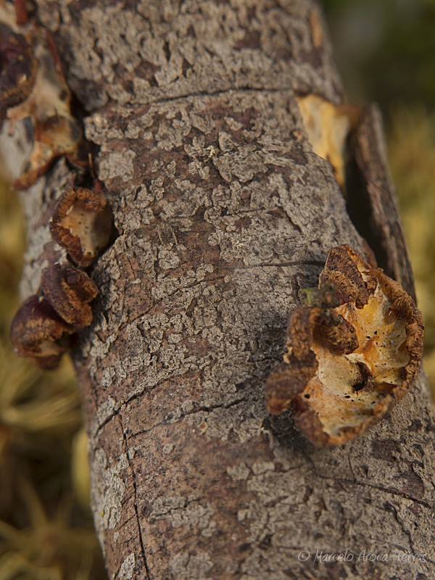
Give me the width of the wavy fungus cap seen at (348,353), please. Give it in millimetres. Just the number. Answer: 26
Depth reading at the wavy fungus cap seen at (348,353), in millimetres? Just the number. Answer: 124
